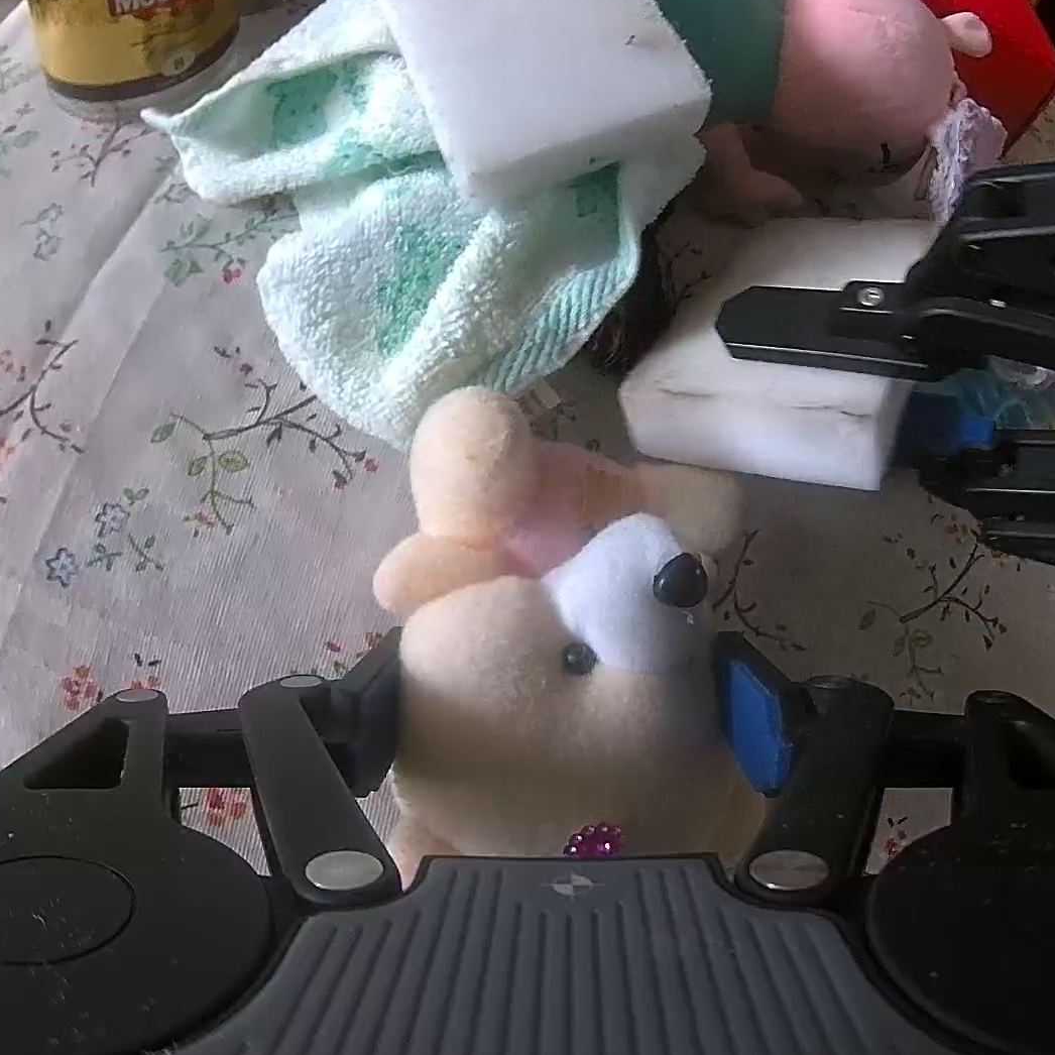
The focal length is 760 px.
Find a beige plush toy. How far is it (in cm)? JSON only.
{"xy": [559, 697], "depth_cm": 11.4}
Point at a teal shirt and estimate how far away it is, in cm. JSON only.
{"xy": [721, 0], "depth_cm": 18.1}
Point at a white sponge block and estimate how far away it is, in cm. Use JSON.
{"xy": [548, 69], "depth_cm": 14.4}
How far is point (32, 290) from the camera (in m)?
0.178
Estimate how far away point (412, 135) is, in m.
0.167
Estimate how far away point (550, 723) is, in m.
0.112
